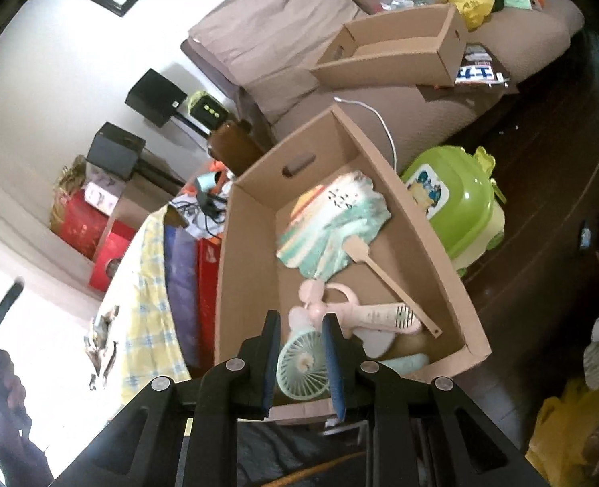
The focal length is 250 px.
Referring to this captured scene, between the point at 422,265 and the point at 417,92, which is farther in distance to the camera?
the point at 417,92

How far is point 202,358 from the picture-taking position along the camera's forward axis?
0.299 m

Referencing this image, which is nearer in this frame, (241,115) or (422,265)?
(422,265)

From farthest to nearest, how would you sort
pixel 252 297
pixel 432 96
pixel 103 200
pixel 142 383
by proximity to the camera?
pixel 103 200
pixel 432 96
pixel 252 297
pixel 142 383

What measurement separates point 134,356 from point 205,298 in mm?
178

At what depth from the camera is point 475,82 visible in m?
0.317

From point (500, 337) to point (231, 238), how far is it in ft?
2.168

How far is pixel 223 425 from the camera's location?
0.049m

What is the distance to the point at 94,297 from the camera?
0.722 metres

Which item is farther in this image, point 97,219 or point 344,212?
point 97,219

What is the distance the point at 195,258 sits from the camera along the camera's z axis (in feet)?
1.413

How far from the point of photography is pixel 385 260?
0.961 feet

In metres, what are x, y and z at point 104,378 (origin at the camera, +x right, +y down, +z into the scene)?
(-0.309, 0.208, 0.252)

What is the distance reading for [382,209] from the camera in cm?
33.0

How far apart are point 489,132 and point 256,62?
847 mm

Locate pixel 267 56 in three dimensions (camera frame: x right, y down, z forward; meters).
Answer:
(-0.101, -0.591, 0.612)

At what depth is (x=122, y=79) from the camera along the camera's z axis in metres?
0.723

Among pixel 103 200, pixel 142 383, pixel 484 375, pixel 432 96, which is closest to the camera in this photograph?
pixel 142 383

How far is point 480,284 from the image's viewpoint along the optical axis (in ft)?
1.733

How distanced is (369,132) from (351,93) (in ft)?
0.566

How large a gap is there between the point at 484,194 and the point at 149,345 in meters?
0.531

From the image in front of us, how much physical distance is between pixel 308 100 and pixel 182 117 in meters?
0.576

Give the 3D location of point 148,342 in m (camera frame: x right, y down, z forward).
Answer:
(-0.184, 0.118, 0.240)
